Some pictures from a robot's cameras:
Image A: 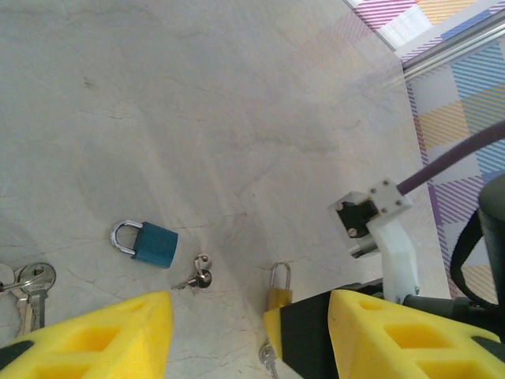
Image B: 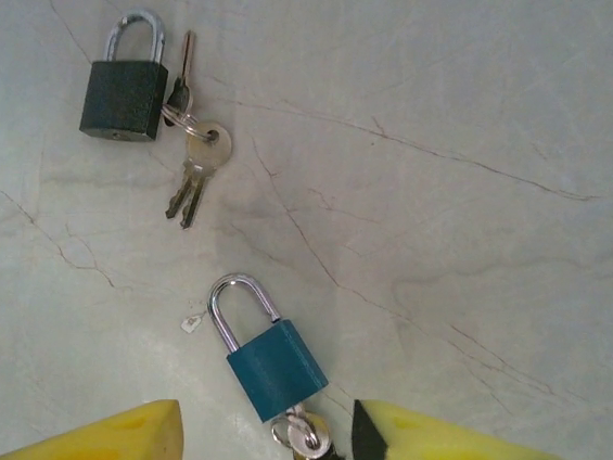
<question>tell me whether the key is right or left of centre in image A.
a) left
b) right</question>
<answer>a</answer>
